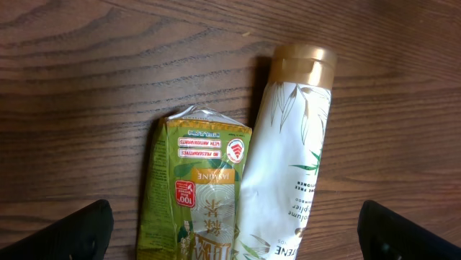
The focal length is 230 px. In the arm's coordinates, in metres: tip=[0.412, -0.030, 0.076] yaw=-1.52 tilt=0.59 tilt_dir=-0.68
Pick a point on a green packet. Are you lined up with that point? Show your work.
Green packet: at (200, 139)
Spot straight below the gripper: (201, 189)
Gap right in the picture ≈ -0.001 m
Gap up in the picture ≈ 0.027 m
Picture right, in the arm's axes = (cos(yaw), sin(yaw)) = (cos(-1.52), sin(-1.52)) = (0.051, -0.999)
Picture up, in the arm's axes = (-sin(yaw), cos(yaw)) = (0.999, 0.051)
Move = gap right × picture right + gap up × picture up = -0.001 × (0.051, -0.999) + 0.027 × (0.999, 0.051) = (0.027, 0.002) m
New position = tip + move = (0.412, -0.030) + (0.027, 0.002) = (0.439, -0.028) m
Length of the move = √(0.027² + 0.002²) = 0.027 m
Lined up (within 0.02 m)? 0.027 ≥ 0.02, so no
